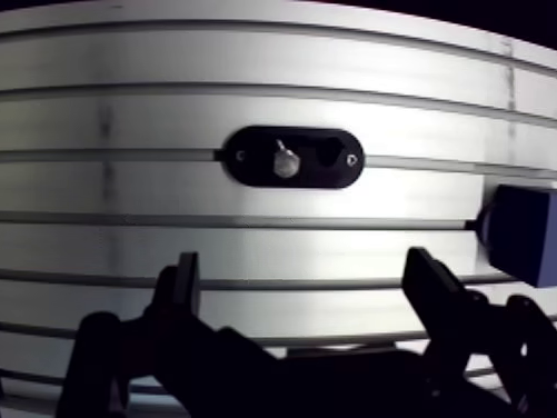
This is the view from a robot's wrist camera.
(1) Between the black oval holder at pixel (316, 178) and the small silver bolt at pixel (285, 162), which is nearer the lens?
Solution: the small silver bolt
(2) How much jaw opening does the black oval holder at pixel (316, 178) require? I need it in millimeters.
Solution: 45 mm
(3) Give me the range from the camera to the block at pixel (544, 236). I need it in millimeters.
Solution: 260 mm
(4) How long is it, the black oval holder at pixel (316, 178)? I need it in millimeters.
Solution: 114 mm
